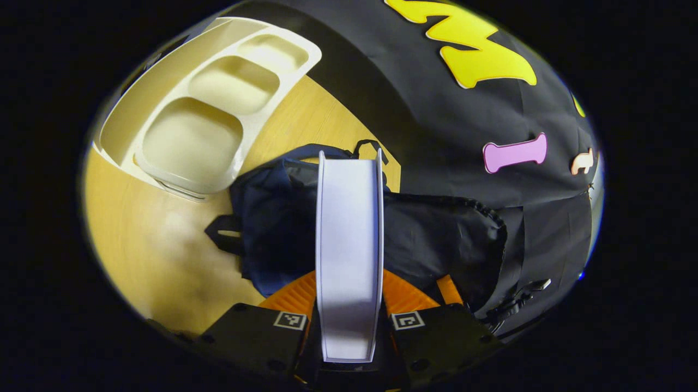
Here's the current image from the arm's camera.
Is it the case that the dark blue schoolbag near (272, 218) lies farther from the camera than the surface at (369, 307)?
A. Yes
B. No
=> A.
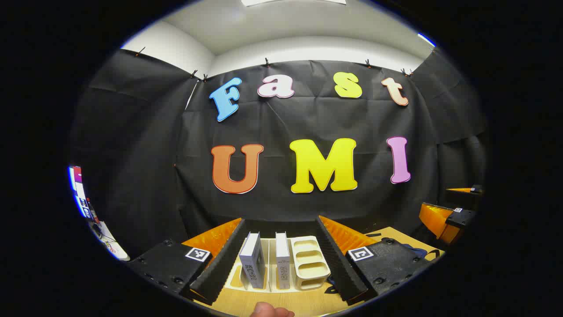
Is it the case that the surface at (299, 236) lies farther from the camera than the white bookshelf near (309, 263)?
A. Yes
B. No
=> A.
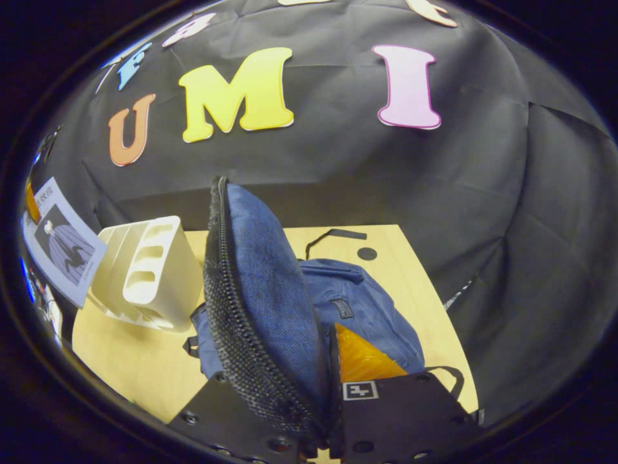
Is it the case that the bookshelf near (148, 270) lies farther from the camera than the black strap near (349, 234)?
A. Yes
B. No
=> B.
